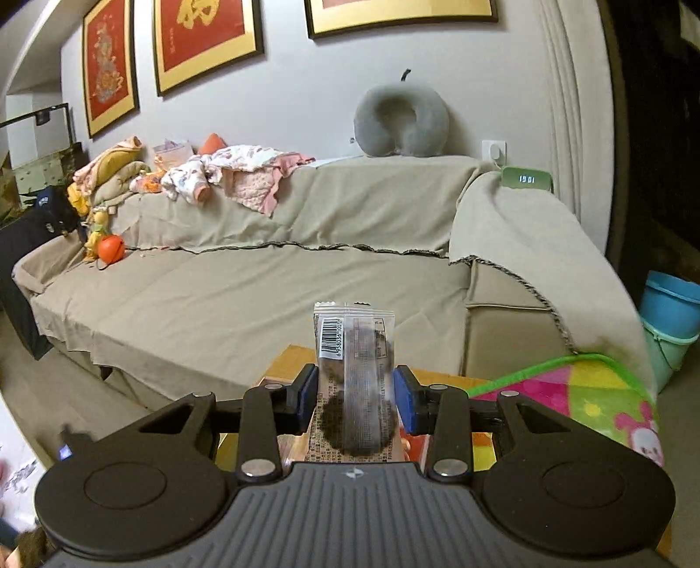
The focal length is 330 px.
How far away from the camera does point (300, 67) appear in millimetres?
1022

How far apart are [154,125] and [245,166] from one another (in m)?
0.88

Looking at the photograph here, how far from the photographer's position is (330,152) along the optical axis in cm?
116.5

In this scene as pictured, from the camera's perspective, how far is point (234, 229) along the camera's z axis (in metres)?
1.18

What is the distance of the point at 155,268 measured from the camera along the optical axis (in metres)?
1.12

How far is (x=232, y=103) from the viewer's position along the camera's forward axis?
1.17 metres

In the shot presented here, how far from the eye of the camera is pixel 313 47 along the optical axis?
3.166 feet

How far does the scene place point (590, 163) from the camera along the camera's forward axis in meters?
0.53

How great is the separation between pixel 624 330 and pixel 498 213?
336mm

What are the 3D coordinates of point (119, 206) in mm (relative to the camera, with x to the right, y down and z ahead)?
(-1278, -487, 1389)

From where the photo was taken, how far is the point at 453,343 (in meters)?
0.59

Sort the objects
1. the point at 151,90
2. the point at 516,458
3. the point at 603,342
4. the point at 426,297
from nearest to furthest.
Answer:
the point at 516,458, the point at 603,342, the point at 426,297, the point at 151,90

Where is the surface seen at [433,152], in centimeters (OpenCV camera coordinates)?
(25.4, -45.9, 95.4)

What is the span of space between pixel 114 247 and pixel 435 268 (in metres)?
1.43

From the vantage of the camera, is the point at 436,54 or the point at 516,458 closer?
the point at 516,458

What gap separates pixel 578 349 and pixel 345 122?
1082 millimetres

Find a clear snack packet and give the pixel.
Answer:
[357,344]

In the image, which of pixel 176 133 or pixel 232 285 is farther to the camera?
pixel 176 133
